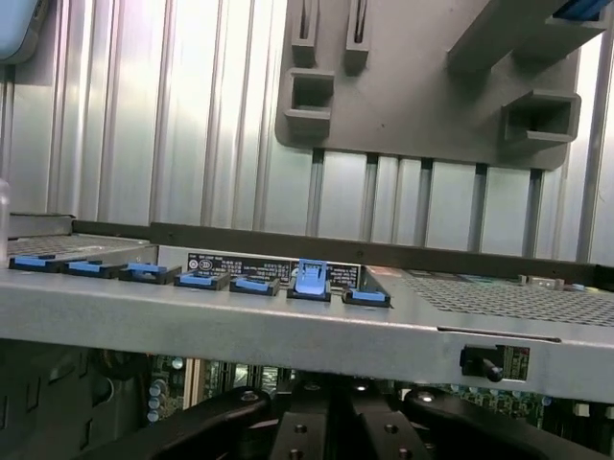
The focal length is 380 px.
For this image, determine the depth of the spot at pixel x=270, y=16. In centimeters, please.
approx. 27.4 cm
For this image, determine the depth of the spot at pixel x=538, y=111. In centimeters, please.
approx. 24.4 cm
For this image, determine the depth of the spot at pixel x=587, y=362. In centimeters, please.
approx. 10.8 cm
For this image, determine the depth of the spot at pixel x=99, y=412. In centimeters, please.
approx. 21.8 cm
For this image, determine the depth of the spot at pixel x=335, y=135. In centimeters, please.
approx. 27.1 cm
For this image, determine the depth of the spot at pixel x=566, y=226. In centimeters, please.
approx. 27.3 cm
Give me the depth of the spot at pixel x=448, y=122. In centimeters, please.
approx. 26.7 cm
